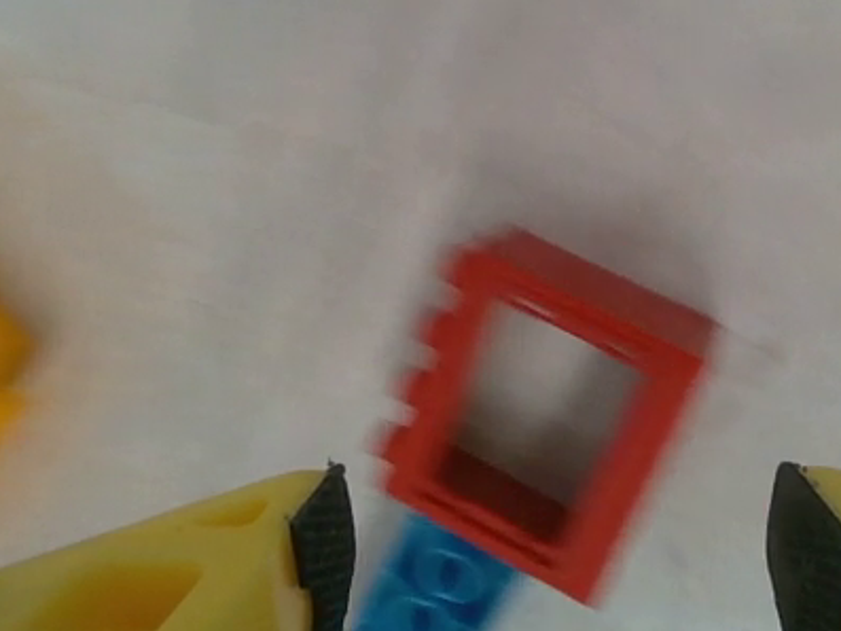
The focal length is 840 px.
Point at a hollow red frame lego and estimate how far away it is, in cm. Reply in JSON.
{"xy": [562, 543], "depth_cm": 18.6}
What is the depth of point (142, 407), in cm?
24.5
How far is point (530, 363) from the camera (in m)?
0.21
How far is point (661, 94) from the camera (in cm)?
19.6
